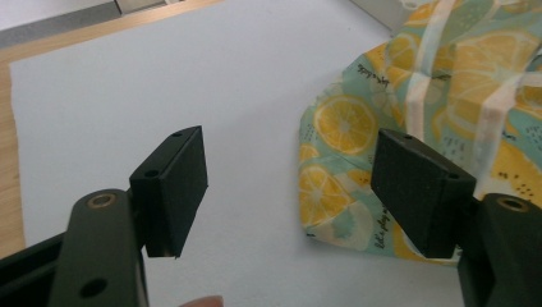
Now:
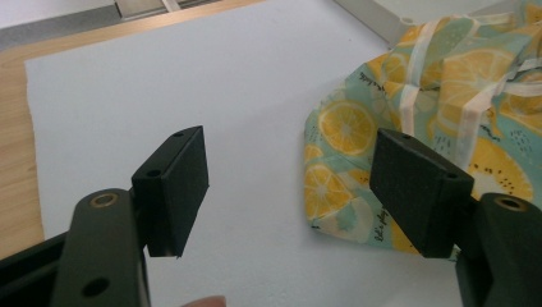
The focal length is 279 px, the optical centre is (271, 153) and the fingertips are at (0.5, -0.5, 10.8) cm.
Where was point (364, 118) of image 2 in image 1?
[364, 114]
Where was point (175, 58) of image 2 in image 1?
[167, 54]
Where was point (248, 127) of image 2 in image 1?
[242, 126]
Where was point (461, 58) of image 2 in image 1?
[477, 43]
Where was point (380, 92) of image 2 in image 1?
[380, 85]
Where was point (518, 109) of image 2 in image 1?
[534, 101]
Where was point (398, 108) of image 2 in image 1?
[403, 101]
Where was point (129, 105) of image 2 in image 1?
[118, 106]
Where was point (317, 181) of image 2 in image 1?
[312, 184]
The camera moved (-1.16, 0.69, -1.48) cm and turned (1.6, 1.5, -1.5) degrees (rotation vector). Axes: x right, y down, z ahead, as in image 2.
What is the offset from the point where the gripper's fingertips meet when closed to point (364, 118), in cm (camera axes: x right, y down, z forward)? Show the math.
In image 1: (364, 114)
Lens distortion: small
Without the rotation = (364, 114) rotated by (-1.6, -1.5, 1.5) degrees = (357, 125)
Parallax in x = 357 - 364 = -7 px, too small to triangulate
Depth by eye: about 24.3 cm
Right of the camera = (x - centre x) * depth / focal length = (364 - 271) * 24.3 / 279 = 8.1 cm
Down from the camera = (y - centre y) * depth / focal length = (118 - 153) * 24.3 / 279 = -3.0 cm
From the fingertips = (right, down, depth) - fingertips = (8.1, -3.0, 24.3) - (0.5, -0.5, 10.8) = (7.6, -2.5, 13.5) cm
Would closing now pinch that exact spot? no
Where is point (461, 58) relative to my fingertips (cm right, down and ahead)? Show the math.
In image 1: (477, 43)
Lens distortion: small
Without the rotation = (477, 43) rotated by (-1.6, -1.5, 1.5) degrees = (467, 59)
Parallax in x = 467 - 461 = 6 px, too small to triangulate
Depth by eye: about 17.9 cm
Right of the camera: about 12.4 cm
Down from the camera: about -6.2 cm
From the fingertips = (right, down, depth) - fingertips = (12.4, -6.2, 17.9) - (0.5, -0.5, 10.8) = (11.9, -5.7, 7.1) cm
Would closing now pinch that exact spot? no
